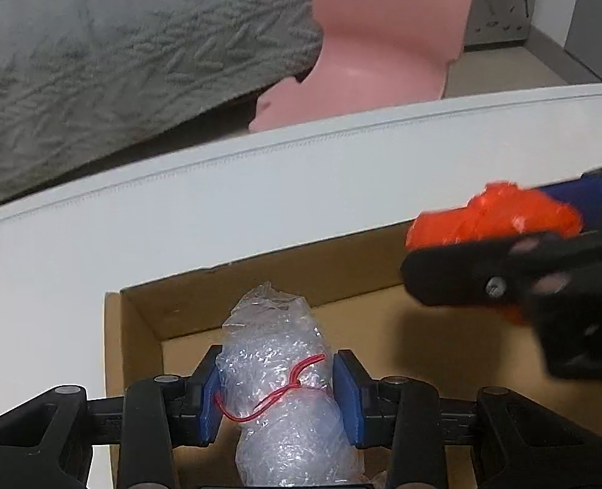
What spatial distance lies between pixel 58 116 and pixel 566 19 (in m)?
1.394

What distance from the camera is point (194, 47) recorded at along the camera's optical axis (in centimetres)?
79.8

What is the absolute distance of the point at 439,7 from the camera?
1.981 ft

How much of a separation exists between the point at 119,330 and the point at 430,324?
139mm

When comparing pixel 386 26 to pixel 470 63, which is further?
pixel 470 63

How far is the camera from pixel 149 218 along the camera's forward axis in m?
0.264

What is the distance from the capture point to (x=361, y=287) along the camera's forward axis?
21.4 cm

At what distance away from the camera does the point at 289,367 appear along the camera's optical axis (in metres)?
0.130

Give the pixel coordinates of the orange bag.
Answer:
(494, 213)

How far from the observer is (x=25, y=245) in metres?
0.254

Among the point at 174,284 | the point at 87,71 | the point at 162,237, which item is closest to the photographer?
the point at 174,284

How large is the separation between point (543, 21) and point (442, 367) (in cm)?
145.6

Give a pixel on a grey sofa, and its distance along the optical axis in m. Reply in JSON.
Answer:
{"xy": [72, 42], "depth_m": 0.703}

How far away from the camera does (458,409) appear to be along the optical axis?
0.094 metres

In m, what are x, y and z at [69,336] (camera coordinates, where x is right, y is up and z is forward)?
(-0.122, -0.048, 0.216)

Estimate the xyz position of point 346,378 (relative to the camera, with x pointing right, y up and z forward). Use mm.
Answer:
(12, -36, 118)

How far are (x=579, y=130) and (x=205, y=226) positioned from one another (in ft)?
0.980

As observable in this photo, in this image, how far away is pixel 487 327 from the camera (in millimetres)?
207

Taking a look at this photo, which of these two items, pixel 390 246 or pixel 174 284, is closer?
pixel 174 284

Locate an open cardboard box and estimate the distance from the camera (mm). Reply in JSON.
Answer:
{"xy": [139, 323], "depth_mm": 180}
